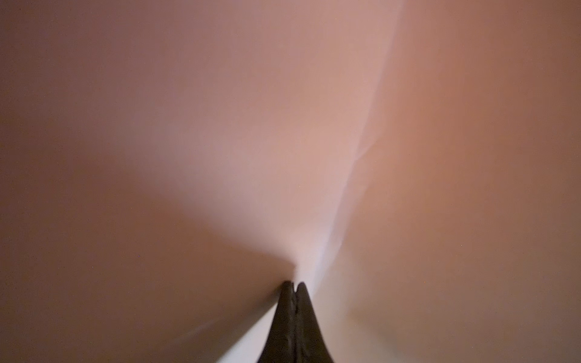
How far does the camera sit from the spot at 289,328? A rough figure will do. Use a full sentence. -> Looking through the camera, the spot at 289,328 is about 7 centimeters away.
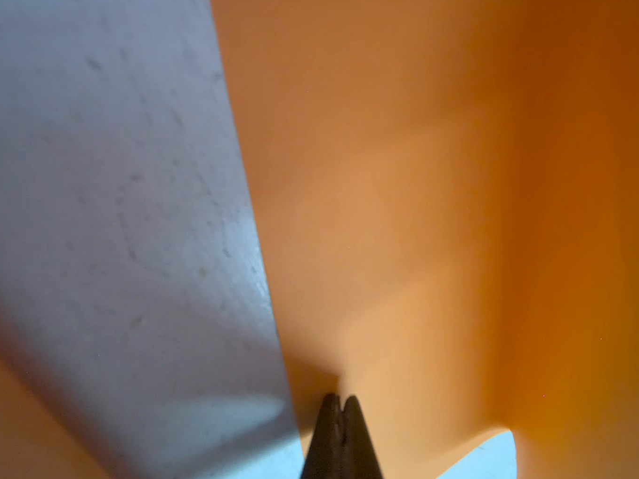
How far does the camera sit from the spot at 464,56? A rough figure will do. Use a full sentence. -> Looking through the camera, the spot at 464,56 is about 6 centimeters away.
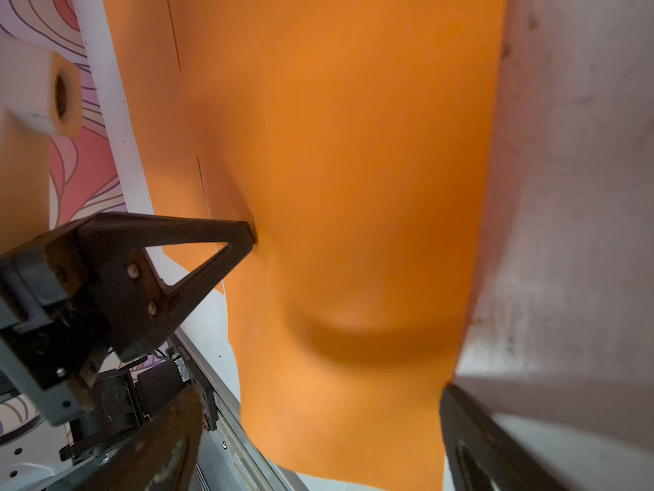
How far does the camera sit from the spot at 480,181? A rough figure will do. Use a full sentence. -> Looking through the camera, the spot at 480,181 is about 7 centimeters away.
